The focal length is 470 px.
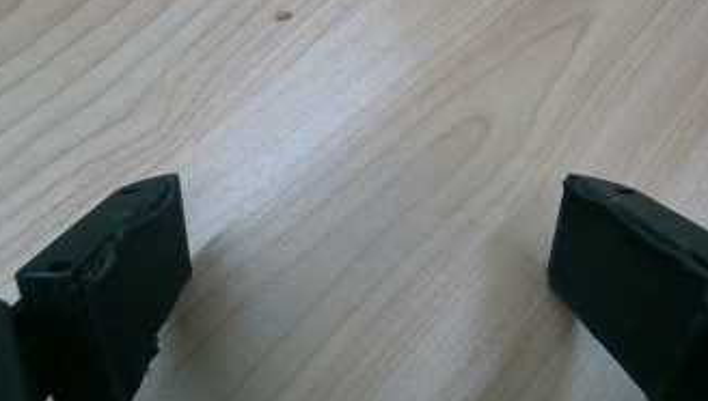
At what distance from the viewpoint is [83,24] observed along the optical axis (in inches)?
5.12

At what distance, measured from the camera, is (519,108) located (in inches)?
4.82

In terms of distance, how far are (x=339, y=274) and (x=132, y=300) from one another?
0.045m

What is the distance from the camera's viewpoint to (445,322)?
9.7 centimetres

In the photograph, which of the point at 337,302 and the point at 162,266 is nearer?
the point at 162,266

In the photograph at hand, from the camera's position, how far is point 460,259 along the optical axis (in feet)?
0.340

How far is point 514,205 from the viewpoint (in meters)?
0.110

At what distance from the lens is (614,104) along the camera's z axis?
124mm

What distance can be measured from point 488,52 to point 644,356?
90 millimetres

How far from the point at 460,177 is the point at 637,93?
0.184 ft

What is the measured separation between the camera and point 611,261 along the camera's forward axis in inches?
2.78

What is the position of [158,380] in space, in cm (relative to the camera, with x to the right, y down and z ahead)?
(-3.9, 3.6, 9.0)

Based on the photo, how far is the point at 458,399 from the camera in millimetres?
91

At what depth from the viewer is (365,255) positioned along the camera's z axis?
0.339 ft

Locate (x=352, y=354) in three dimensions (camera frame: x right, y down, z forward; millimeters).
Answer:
(0, 31, 94)

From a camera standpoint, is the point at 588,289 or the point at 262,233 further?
the point at 262,233

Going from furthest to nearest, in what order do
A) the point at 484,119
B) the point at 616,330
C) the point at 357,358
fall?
the point at 484,119, the point at 357,358, the point at 616,330

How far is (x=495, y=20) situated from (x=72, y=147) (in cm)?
11.8

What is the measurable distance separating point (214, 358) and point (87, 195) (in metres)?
0.050

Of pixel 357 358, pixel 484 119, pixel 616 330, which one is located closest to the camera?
pixel 616 330

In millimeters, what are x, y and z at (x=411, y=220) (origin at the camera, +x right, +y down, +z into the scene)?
(13, 5, 107)

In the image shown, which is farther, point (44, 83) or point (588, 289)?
point (44, 83)
